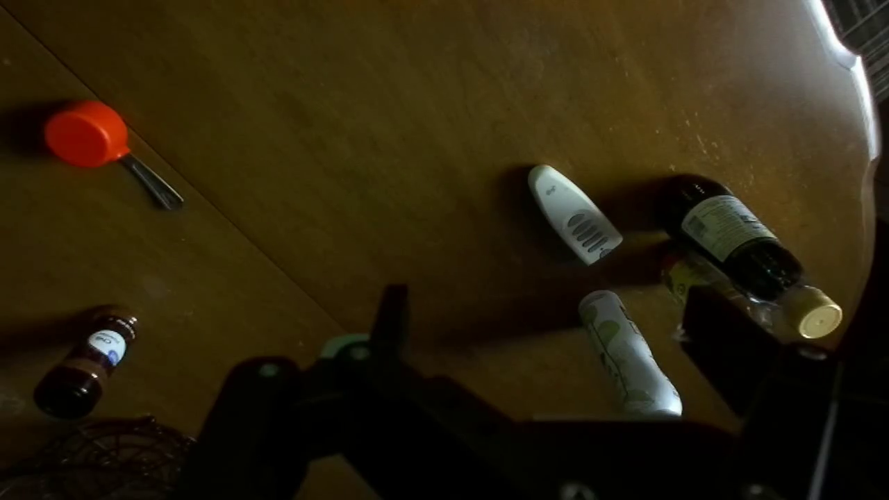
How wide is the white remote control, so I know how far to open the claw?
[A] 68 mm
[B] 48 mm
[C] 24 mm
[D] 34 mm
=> [B] 48 mm
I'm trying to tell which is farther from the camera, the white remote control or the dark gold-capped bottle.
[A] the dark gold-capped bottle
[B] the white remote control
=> [B] the white remote control
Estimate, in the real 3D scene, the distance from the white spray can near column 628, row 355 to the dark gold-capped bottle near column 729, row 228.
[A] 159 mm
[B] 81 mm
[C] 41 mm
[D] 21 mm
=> [A] 159 mm
